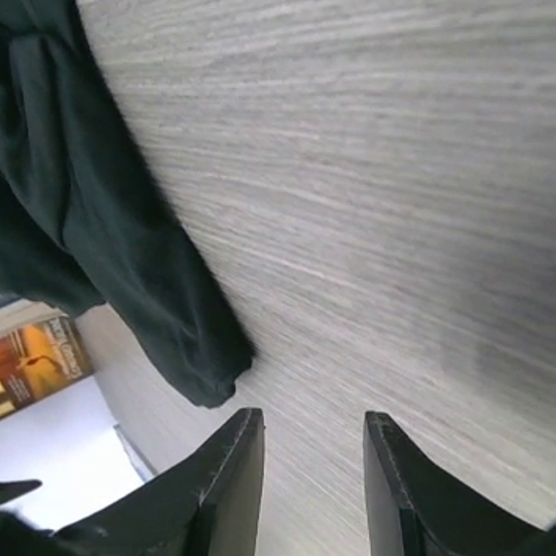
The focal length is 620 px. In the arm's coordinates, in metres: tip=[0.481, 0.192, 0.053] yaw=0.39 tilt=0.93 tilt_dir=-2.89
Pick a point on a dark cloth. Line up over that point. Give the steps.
Dark cloth: at (8, 182)
Spot straight below the gripper: (417, 353)
Gap right in the picture: about -0.249 m
Gap up in the picture: about -0.045 m (as if seen from straight overhead; perspective puts the point's pixel above the landing spot)
Picture right, in the arm's axes = (cos(yaw), sin(yaw)) = (cos(0.39), sin(0.39)) = (0.925, 0.380)
Picture up, in the arm's axes = (-sin(yaw), cos(yaw)) = (-0.380, 0.925)
Move = gap right * picture right + gap up * picture up = -0.249 * (0.925, 0.380) + (-0.045) * (-0.380, 0.925) = (-0.213, -0.136) m
New position = tip + move = (0.481, 0.192) + (-0.213, -0.136) = (0.268, 0.056) m
Distance to move = sqrt((-0.213)^2 + (-0.136)^2) = 0.253 m
Already lined up (within 0.02 m)? 0.253 >= 0.02, so no
